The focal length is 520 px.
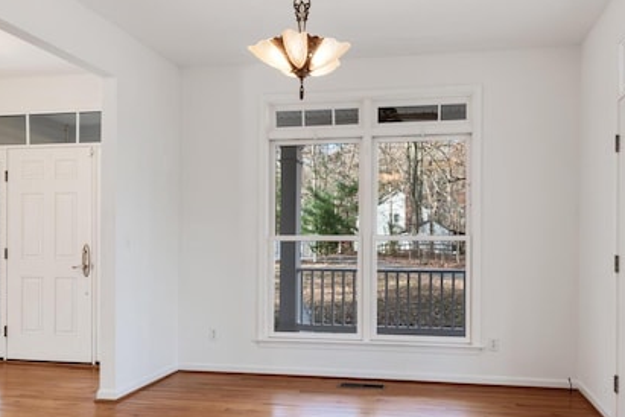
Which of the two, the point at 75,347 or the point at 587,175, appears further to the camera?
the point at 75,347

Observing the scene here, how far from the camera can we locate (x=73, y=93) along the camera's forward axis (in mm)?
5551

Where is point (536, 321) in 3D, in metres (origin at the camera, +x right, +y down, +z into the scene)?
(1.94, 0.98, 4.29)

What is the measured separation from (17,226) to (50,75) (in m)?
1.58

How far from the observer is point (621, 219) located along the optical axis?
3.17 meters

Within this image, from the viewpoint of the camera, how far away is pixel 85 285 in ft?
17.7

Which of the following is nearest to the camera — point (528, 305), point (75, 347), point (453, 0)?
point (453, 0)

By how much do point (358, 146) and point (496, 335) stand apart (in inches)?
83.3

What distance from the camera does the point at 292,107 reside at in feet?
16.4

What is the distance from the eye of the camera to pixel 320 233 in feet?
16.2

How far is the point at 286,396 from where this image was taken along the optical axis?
13.6ft

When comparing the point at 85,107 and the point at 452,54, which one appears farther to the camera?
the point at 85,107

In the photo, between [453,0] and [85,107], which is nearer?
[453,0]

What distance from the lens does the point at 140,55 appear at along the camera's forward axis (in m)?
4.62

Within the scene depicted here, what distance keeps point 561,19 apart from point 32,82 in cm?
511

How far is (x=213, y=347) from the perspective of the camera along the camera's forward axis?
5.02m

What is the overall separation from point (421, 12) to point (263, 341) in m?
3.17

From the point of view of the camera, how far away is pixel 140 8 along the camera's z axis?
3938 millimetres

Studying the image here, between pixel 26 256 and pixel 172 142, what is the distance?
2.02 metres

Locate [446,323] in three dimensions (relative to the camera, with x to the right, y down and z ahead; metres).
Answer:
(1.24, 1.06, 4.65)

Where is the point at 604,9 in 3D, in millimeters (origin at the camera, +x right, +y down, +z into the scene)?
(2107, -1430, 3584)

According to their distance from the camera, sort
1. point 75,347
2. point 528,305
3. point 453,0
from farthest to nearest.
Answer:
1. point 75,347
2. point 528,305
3. point 453,0

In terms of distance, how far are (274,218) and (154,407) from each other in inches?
76.5
